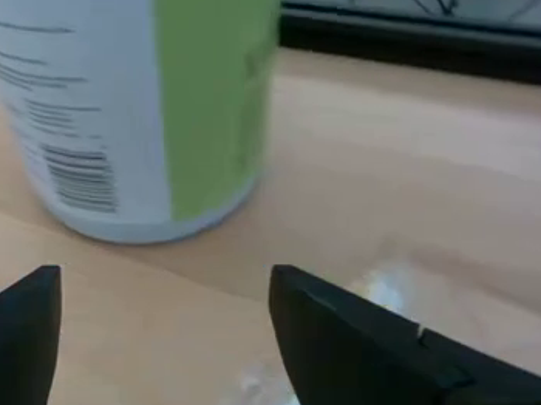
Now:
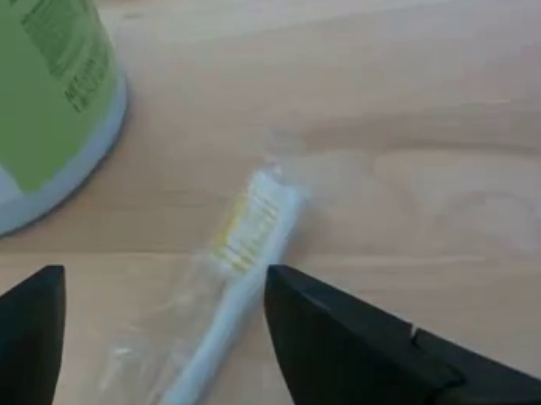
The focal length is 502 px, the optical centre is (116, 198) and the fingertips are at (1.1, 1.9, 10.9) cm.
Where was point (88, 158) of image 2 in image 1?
[225, 209]
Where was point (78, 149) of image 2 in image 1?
[223, 200]
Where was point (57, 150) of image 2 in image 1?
[210, 197]
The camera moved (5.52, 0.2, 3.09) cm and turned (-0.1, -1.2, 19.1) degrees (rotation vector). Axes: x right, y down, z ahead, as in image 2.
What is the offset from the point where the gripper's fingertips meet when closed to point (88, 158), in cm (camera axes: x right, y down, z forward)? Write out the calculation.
Match in image 1: (225, 209)
Lens distortion: small
With the camera's turn undone = (225, 209) rotated by (0.1, 1.2, -19.1) degrees = (233, 170)
Disparity in x = 233 − 88 = 145 px
Pixels from centre = 233 − 116 = 117 px
Depth = (focal length × move right − pixels from centre × move ahead) ÷ disparity = (502 × 5.52 − 117 × 3.09) ÷ 145 = (2771.04 − 361.53) ÷ 145 = 2409.51 ÷ 145 = 16.6 cm
Right of the camera = (x − centre x) × depth ÷ focal length = (88 − 116) × 16.6 ÷ 502 = -0.9 cm
Down from the camera = (y − centre y) × depth ÷ focal length = (158 − 198) × 16.6 ÷ 502 = -1.3 cm
Offset = (right, down, depth) − fingertips = (-0.9, -1.3, 16.6) − (1.1, 1.9, 10.9) = (-2.0, -3.2, 5.7) cm
Between the fingers? no
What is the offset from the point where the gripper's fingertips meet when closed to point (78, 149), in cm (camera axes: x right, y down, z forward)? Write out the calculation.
Match in image 1: (223, 200)
Lens distortion: small
With the camera's turn undone = (223, 200) rotated by (0.1, 1.2, -19.1) degrees = (228, 162)
Disparity in x = 228 − 78 = 150 px
Pixels from centre = 228 − 116 = 112 px
Depth = (focal length × move right − pixels from centre × move ahead) ÷ disparity = (502 × 5.52 − 112 × 3.09) ÷ 150 = (2771.04 − 346.08) ÷ 150 = 2424.96 ÷ 150 = 16.2 cm
Right of the camera = (x − centre x) × depth ÷ focal length = (78 − 116) × 16.2 ÷ 502 = -1.2 cm
Down from the camera = (y − centre y) × depth ÷ focal length = (149 − 198) × 16.2 ÷ 502 = -1.6 cm
Offset = (right, down, depth) − fingertips = (-1.2, -1.6, 16.2) − (1.1, 1.9, 10.9) = (-2.3, -3.5, 5.3) cm
Between the fingers? no
